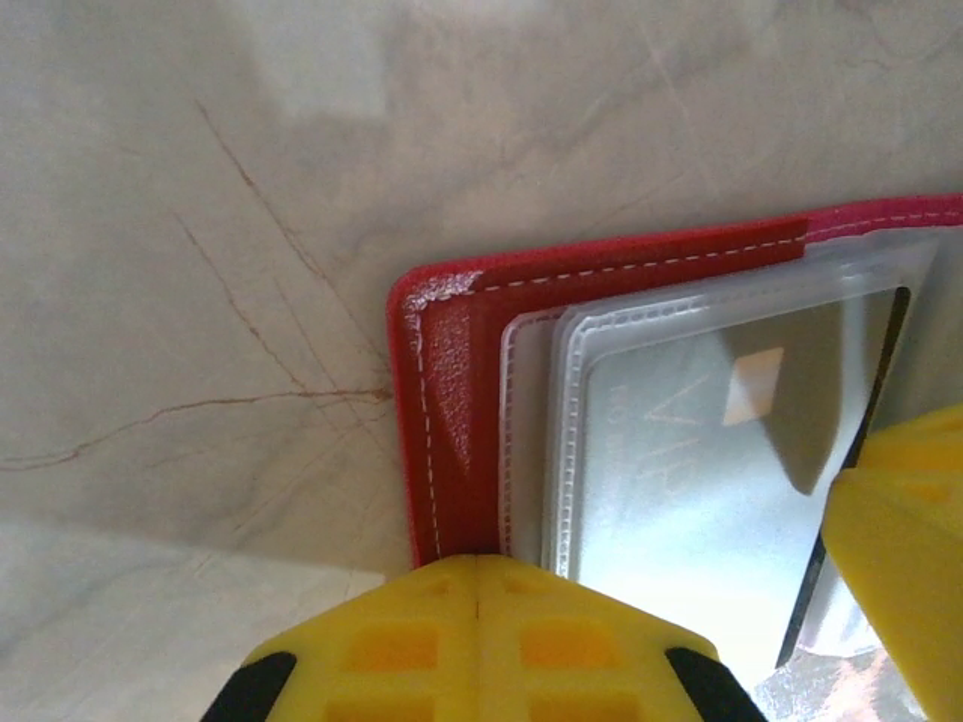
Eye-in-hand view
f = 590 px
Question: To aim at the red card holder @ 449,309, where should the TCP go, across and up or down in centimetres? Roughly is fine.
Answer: Left: 0 cm, up: 5 cm.

